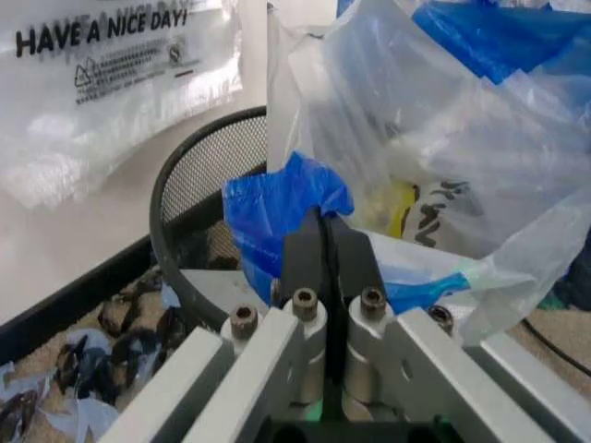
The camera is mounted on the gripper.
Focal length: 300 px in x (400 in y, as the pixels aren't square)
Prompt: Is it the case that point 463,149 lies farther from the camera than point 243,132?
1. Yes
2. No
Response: 2.

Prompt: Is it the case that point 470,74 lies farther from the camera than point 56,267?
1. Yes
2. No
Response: 2.

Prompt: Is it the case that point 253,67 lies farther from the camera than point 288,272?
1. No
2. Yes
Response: 2.

